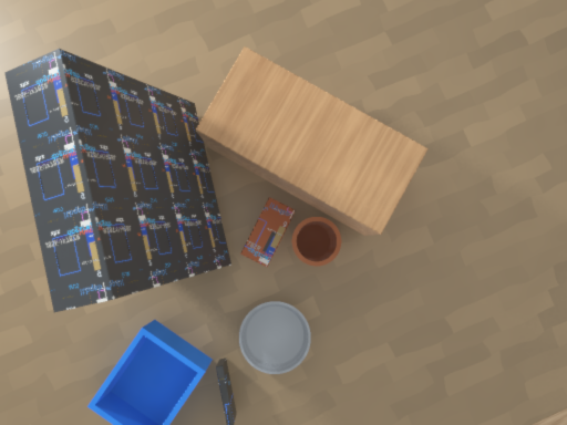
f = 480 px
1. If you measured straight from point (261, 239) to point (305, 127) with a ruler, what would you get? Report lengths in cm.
around 12.6 cm
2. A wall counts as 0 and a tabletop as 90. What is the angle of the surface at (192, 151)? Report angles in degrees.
around 19°
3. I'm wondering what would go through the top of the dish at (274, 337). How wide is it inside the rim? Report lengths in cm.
around 6.6 cm
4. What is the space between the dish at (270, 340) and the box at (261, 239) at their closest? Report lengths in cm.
around 3.4 cm
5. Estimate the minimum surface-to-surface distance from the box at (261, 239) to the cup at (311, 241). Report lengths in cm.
around 0.9 cm
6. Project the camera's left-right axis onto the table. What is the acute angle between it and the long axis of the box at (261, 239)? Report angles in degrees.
around 64°
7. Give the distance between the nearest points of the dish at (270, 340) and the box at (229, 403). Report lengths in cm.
around 1.9 cm
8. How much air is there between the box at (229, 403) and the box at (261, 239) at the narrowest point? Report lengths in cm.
around 10.0 cm
